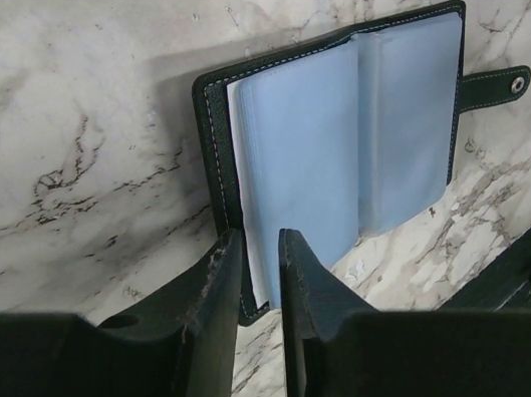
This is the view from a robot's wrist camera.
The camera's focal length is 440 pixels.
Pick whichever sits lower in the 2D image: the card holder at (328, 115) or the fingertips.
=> The fingertips.
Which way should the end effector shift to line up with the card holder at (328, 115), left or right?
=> right
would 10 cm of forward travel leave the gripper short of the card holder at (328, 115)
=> No.
